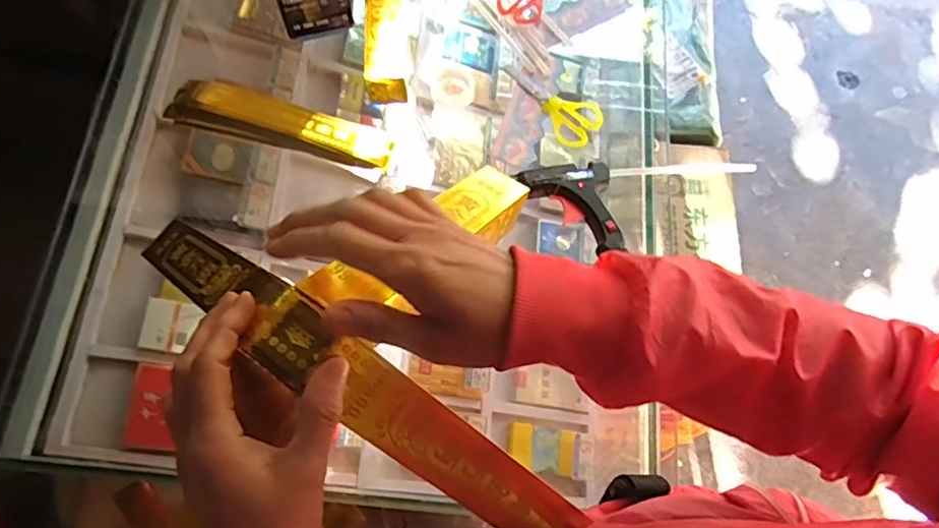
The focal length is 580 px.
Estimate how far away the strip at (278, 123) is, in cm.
61.5
